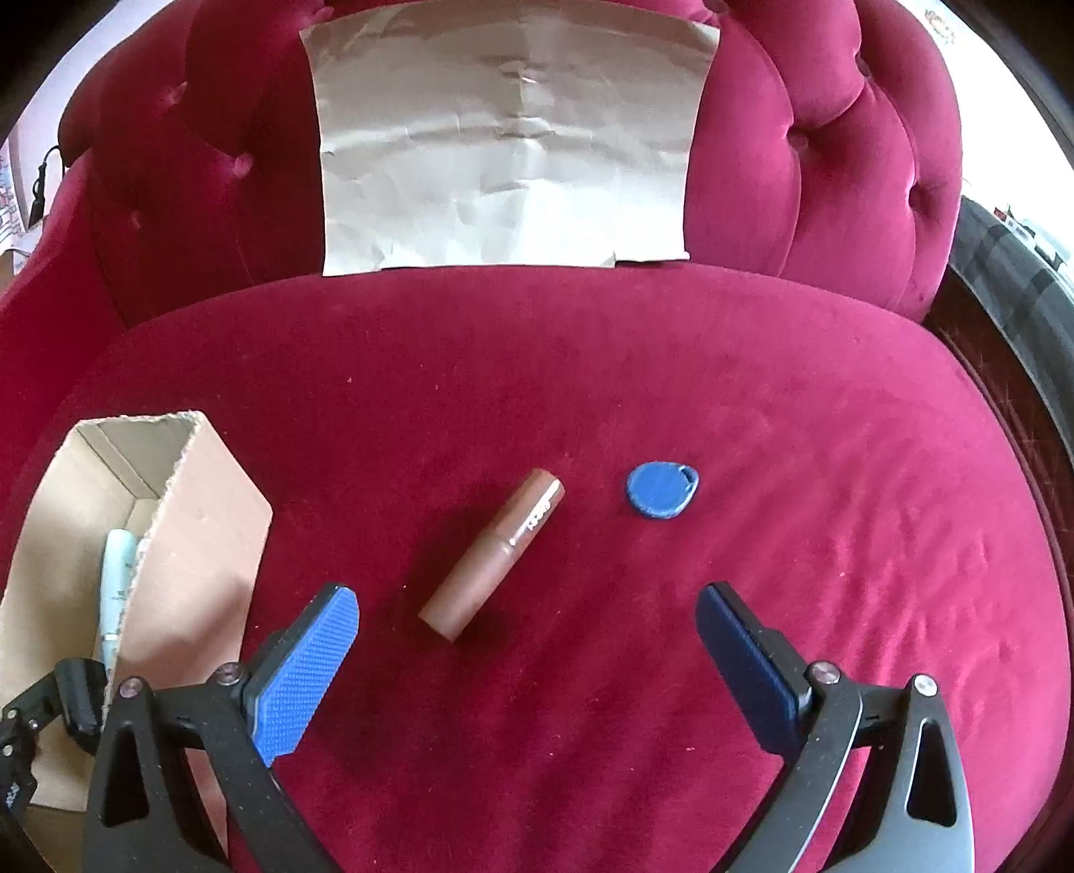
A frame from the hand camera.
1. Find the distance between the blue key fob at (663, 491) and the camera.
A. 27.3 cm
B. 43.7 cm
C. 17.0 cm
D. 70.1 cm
C
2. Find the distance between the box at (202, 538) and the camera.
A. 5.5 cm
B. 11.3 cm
B
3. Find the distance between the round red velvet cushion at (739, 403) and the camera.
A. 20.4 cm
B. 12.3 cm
A
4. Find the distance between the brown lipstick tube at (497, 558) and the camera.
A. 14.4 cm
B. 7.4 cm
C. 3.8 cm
A
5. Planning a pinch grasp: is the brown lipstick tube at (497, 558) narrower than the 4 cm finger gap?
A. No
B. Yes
B
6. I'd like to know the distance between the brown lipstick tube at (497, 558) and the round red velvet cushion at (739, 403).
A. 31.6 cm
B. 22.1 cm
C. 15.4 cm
C
